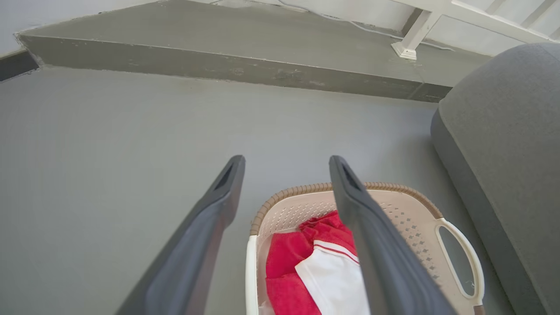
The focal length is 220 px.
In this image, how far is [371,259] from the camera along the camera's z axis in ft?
0.20

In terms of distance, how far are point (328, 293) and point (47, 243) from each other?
418mm

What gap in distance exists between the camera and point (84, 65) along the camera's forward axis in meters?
0.47

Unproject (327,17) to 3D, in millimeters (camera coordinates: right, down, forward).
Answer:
(165, -461, 731)

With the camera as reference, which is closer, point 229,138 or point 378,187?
point 378,187

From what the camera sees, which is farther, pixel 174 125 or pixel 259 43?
pixel 259 43

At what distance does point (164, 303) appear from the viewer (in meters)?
0.05

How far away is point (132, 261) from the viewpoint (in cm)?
31.2

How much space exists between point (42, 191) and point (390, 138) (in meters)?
0.74

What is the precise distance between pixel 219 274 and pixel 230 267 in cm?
1.9

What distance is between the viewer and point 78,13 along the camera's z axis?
449mm

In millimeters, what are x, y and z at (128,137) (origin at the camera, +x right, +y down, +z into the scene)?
(-298, -26, 416)

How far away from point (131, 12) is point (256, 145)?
0.46 m

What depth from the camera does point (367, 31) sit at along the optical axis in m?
0.74

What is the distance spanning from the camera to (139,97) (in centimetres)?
47.1

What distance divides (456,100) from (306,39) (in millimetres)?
413

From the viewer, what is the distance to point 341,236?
13.27 inches

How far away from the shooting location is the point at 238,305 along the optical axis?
0.31 meters

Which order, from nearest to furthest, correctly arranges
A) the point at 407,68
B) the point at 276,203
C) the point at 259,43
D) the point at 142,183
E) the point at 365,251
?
the point at 365,251
the point at 276,203
the point at 142,183
the point at 259,43
the point at 407,68

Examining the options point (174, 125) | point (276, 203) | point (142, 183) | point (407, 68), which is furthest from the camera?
point (407, 68)

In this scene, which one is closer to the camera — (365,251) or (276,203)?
(365,251)

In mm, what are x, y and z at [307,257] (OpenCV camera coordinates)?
(41, 158, 313)

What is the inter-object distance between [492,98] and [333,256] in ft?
1.41
